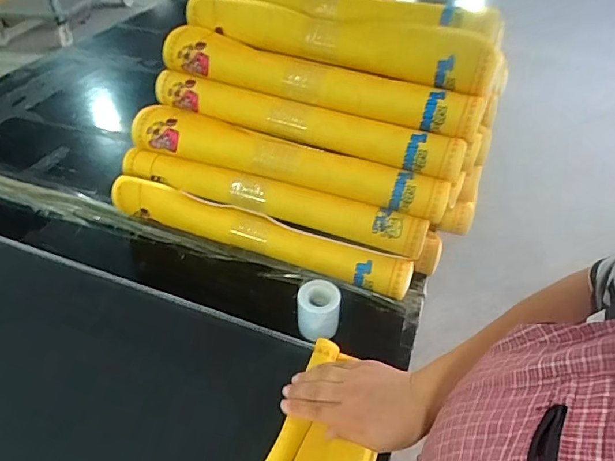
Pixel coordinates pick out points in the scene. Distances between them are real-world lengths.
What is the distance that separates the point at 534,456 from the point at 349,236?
45.3cm

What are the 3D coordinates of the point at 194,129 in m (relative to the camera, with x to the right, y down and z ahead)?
(-0.185, -0.165, 0.701)

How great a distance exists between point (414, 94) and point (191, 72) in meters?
0.378

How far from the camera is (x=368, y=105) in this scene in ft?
2.156

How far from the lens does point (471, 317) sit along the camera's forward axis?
1.732 meters

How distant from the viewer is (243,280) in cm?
68.0

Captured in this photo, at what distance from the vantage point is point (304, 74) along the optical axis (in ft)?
2.246

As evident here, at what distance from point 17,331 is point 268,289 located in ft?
1.221

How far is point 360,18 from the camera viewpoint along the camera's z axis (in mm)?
647

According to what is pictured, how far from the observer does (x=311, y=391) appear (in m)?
0.482

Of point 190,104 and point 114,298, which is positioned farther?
point 190,104

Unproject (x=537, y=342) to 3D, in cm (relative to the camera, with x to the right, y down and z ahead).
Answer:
(14.9, 7.2, 27.6)

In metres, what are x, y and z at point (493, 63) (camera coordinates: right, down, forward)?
(0.258, -0.232, 0.594)

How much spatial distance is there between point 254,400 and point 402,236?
290mm

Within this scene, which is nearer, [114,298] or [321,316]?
[321,316]

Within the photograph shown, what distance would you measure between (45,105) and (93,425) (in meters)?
0.967

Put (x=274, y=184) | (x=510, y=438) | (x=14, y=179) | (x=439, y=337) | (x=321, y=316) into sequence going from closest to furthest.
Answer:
(x=510, y=438), (x=321, y=316), (x=274, y=184), (x=14, y=179), (x=439, y=337)

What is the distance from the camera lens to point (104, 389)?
53.1 centimetres

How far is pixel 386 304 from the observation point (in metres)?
0.648

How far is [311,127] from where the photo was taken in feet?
2.186

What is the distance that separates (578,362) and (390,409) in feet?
0.822

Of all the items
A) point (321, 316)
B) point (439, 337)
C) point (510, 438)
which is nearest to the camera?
point (510, 438)

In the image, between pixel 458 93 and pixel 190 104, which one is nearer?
pixel 458 93
